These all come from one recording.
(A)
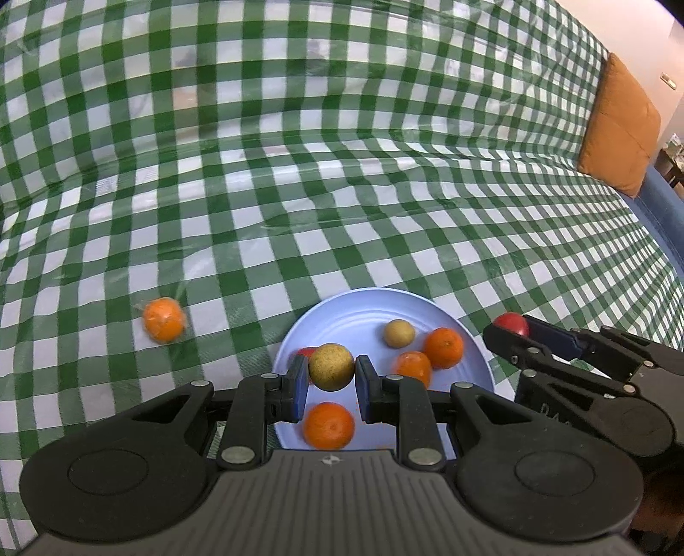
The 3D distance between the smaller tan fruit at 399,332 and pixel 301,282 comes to 4.2 inches.
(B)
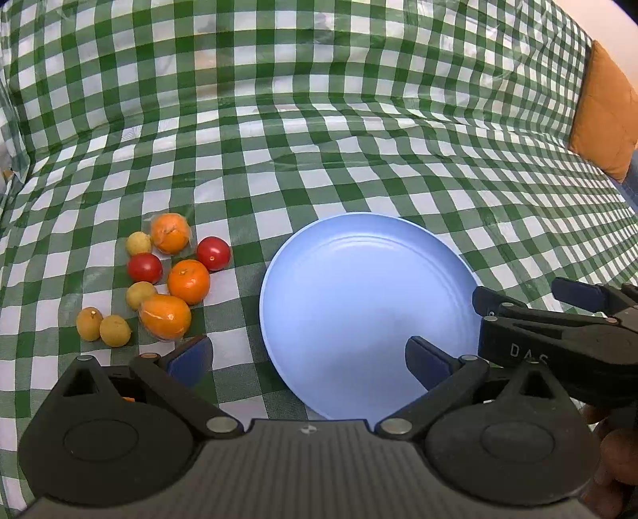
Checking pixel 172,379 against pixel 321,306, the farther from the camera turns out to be pixel 321,306.
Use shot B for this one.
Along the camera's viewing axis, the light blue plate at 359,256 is 10.8 inches out.
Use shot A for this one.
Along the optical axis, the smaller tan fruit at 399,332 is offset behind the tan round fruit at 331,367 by 5.4 inches.
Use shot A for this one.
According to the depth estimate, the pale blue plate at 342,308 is 11.3 inches from the camera.
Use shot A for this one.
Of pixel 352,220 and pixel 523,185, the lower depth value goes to pixel 352,220.
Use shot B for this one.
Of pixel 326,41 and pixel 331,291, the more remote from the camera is pixel 326,41.
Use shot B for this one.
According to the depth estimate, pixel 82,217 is 10.3 inches from the camera.
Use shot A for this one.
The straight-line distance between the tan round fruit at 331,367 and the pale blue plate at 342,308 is 5.8 inches.
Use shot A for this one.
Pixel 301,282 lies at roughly 12.2 inches from the camera.
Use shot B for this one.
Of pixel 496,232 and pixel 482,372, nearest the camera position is pixel 482,372.
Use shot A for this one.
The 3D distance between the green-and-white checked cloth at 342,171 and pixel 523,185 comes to 15.5 inches.
